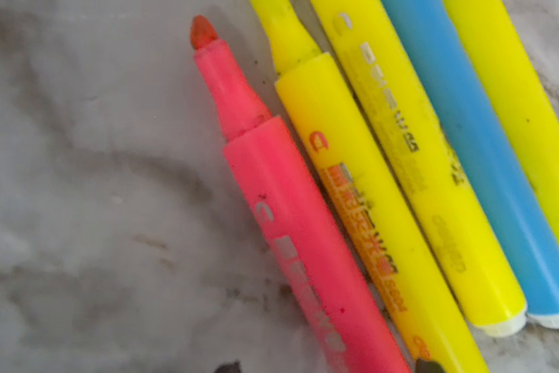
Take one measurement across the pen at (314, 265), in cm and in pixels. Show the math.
Actual size: about 1.4 cm
Edge pixels: (288, 279), (347, 249)
Size in pixels = sqrt((347 - 288)^2 + (279 - 249)^2) = 66 px
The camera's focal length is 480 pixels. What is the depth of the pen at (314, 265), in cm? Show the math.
Depth = focal length * actual size / size in pixels = 480 * 1.4 / 66 = 10.2 cm
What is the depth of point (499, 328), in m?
0.118
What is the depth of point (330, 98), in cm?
10.7
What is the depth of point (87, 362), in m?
0.099
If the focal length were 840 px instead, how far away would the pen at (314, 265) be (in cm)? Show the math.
Depth = focal length * actual size / size in pixels = 840 * 1.4 / 66 = 17.8 cm
